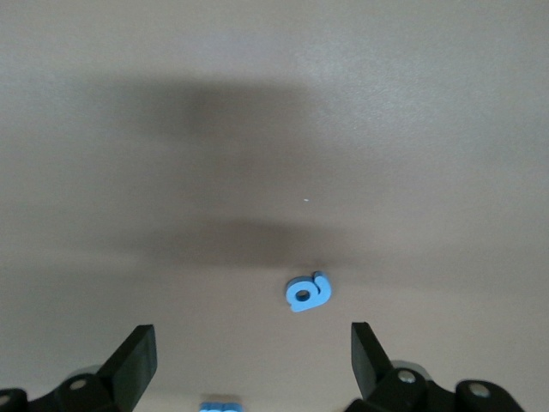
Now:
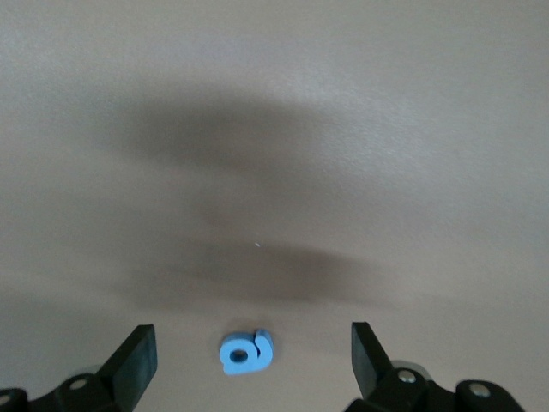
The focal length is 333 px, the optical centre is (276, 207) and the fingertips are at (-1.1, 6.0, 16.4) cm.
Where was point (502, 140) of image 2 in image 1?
[508, 76]
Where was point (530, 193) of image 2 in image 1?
[539, 120]
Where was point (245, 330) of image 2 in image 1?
[305, 274]
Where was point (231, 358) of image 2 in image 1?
[296, 298]
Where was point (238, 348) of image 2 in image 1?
[301, 289]
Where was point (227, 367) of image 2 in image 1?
[294, 306]
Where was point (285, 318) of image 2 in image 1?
[337, 258]
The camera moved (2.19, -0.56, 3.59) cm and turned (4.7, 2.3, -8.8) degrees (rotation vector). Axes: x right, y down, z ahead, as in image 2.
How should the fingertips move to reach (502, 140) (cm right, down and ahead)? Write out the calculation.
In image 1: (508, 76)
Lens distortion: small
With the camera's turn undone = (508, 76) rotated by (-4.7, -2.3, 8.8) degrees = (498, 143)
Disparity in x = 498 - 502 = -4 px, too small to triangulate
Depth ≈ 17.8 cm
Right of the camera = (x - centre x) × depth / focal length = (502 - 276) × 17.8 / 333 = 12.1 cm
Down from the camera = (y - centre y) × depth / focal length = (140 - 207) × 17.8 / 333 = -3.6 cm
Offset = (right, down, depth) - fingertips = (12.1, -3.6, 17.8) - (-1.1, 6.0, 16.4) = (13.2, -9.6, 1.4) cm
Between the fingers? no
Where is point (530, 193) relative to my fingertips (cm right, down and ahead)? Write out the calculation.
In image 1: (539, 120)
Lens distortion: small
With the camera's turn undone = (539, 120) rotated by (-4.7, -2.3, 8.8) degrees = (522, 189)
Disparity in x = 522 - 530 = -8 px, too small to triangulate
Depth ≈ 18.4 cm
Right of the camera ≈ 14.2 cm
Down from the camera ≈ -0.8 cm
Offset = (right, down, depth) - fingertips = (14.2, -0.8, 18.4) - (-1.1, 6.0, 16.4) = (15.3, -6.8, 2.0) cm
Between the fingers? no
